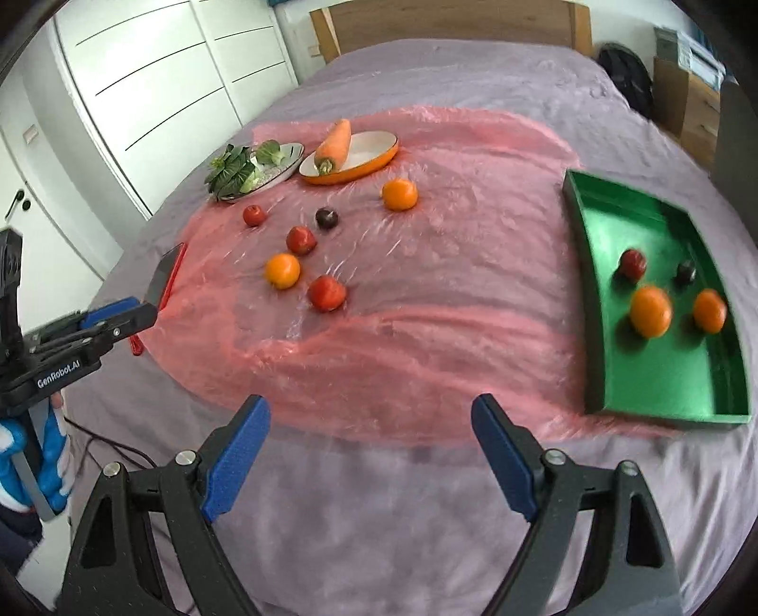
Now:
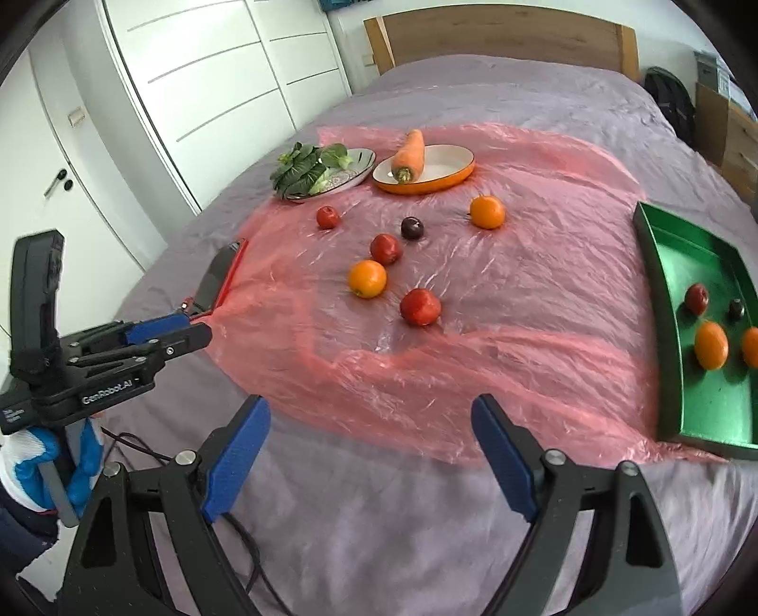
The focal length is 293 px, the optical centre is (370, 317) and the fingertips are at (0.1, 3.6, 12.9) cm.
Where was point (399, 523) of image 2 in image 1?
[309, 499]
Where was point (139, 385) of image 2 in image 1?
[85, 365]
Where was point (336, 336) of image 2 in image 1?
[251, 328]
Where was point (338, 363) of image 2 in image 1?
[251, 352]
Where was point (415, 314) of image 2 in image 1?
[319, 301]
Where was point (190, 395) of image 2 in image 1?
[140, 394]
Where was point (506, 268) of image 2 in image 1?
[412, 248]
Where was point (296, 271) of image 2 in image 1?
[223, 271]
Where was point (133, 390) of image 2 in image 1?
[81, 370]
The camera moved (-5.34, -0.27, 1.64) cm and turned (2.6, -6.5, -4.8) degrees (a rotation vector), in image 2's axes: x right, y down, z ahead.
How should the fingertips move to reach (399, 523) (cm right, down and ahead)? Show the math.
Same point in image 1: (309, 499)
Lens distortion: too large to triangulate
Depth ≈ 15.6 cm
Right of the camera ≈ 1.9 cm
Down from the camera ≈ 13.4 cm
From the fingertips = (right, down, depth) - fingertips = (1.9, 13.4, 15.6) - (0.1, 3.6, 12.9) = (1.8, 9.8, 2.7) cm
Would the fingertips close on that exact spot? no
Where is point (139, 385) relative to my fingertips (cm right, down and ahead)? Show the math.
Same point in image 1: (85, 365)
Lens distortion: too large to triangulate
Depth ≈ 12.2 cm
Right of the camera ≈ -12.9 cm
Down from the camera ≈ 3.7 cm
From the fingertips = (right, down, depth) - fingertips = (-12.9, 3.7, 12.2) - (0.1, 3.6, 12.9) = (-13.0, 0.1, -0.7) cm
Would the fingertips close on that exact spot? no
